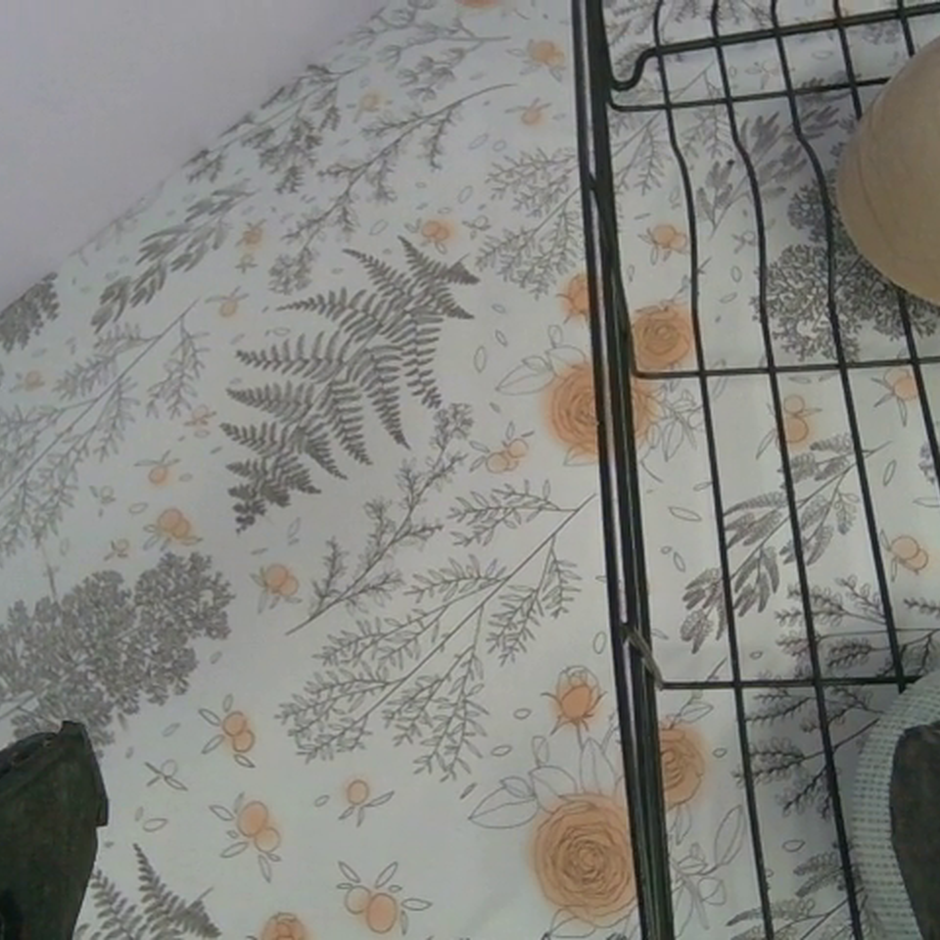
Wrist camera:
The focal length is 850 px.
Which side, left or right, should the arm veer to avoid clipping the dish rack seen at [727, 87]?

Left.

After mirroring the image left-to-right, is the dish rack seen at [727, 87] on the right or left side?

Left.

